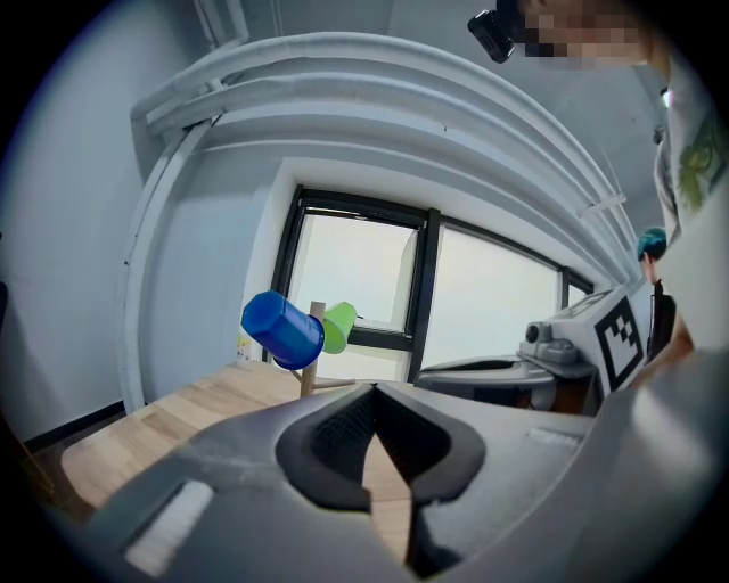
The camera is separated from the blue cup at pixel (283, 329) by 14.8 centimeters.
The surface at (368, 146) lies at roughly 77.7 centimeters from the camera.
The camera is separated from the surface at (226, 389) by 42.0 centimeters.
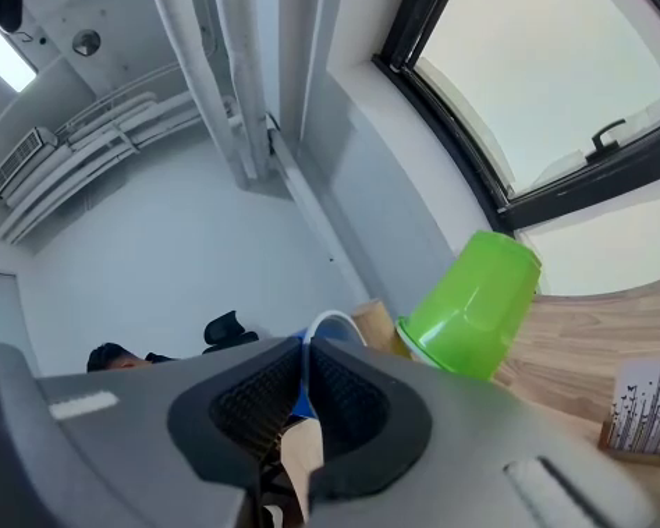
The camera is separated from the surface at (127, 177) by 141.0 centimeters.
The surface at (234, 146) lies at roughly 113.3 centimeters from the camera.
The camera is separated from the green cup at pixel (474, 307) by 10.5 centimeters.
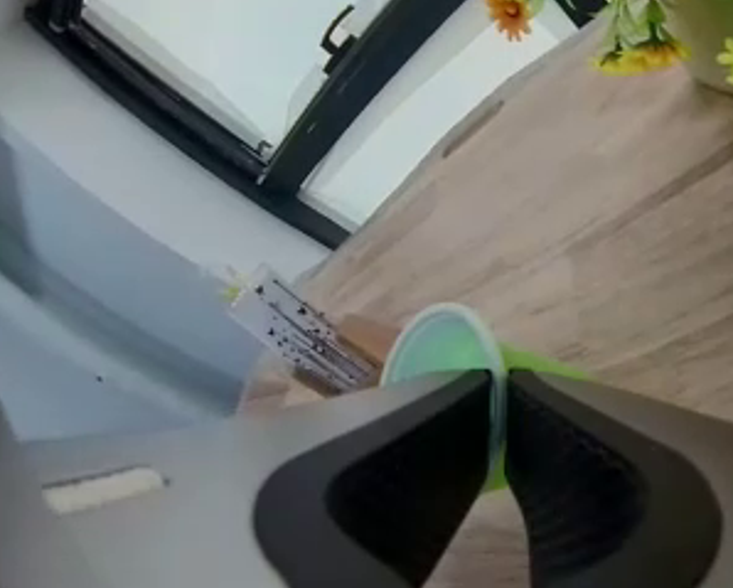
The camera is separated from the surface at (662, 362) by 13.3 centimeters.
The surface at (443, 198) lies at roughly 42.1 centimeters from the camera.
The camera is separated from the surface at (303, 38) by 75.4 centimeters.
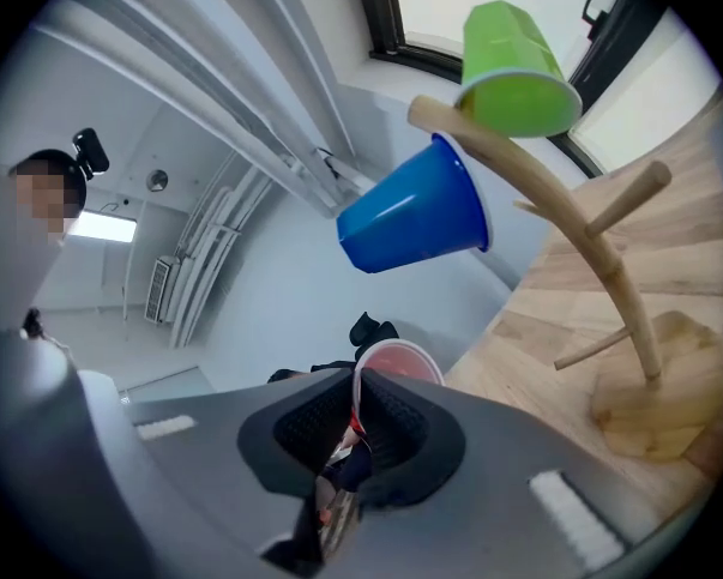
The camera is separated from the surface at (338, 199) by 166.7 centimeters.
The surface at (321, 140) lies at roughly 106.4 centimeters from the camera.
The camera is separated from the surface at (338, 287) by 176.3 centimeters.
